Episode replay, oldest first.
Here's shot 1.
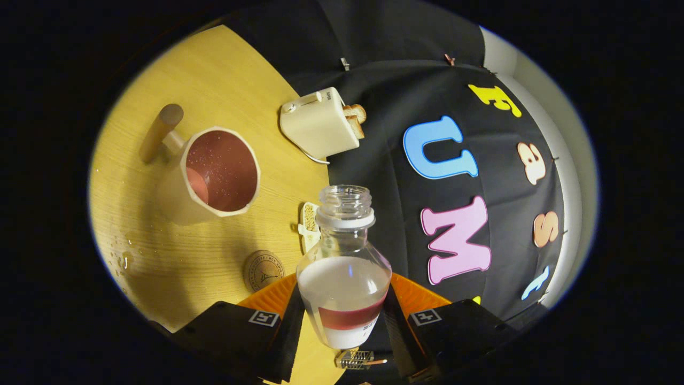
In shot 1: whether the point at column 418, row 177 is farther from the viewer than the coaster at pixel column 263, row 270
yes
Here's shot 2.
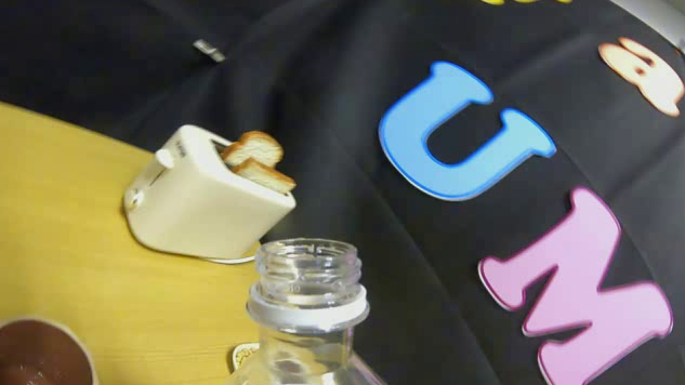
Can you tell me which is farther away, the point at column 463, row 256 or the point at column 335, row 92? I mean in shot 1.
point at column 463, row 256
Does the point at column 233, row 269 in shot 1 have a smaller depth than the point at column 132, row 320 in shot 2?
yes
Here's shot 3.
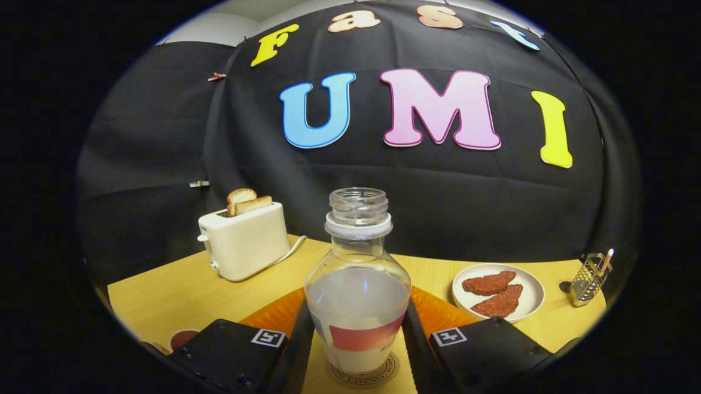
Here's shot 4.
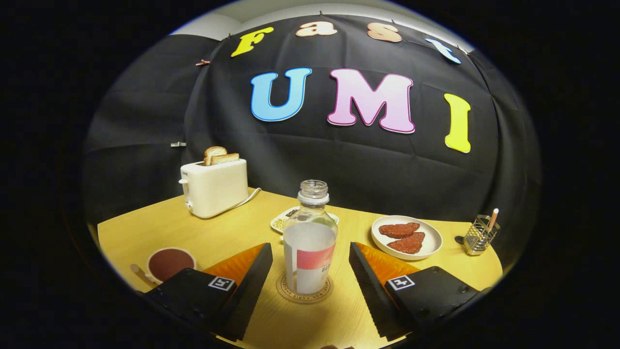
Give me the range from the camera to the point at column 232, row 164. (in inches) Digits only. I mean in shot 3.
31.9
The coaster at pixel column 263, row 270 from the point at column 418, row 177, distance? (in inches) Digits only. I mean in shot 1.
24.0
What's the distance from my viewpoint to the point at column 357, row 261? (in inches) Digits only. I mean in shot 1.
3.7
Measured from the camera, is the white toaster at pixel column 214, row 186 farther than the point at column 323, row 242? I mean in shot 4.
yes
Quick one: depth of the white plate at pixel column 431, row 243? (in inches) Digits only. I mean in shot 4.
11.0
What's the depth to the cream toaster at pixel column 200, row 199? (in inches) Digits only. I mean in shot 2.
16.1
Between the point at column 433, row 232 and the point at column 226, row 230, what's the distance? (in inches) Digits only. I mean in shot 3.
20.6
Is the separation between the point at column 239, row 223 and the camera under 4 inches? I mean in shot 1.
no
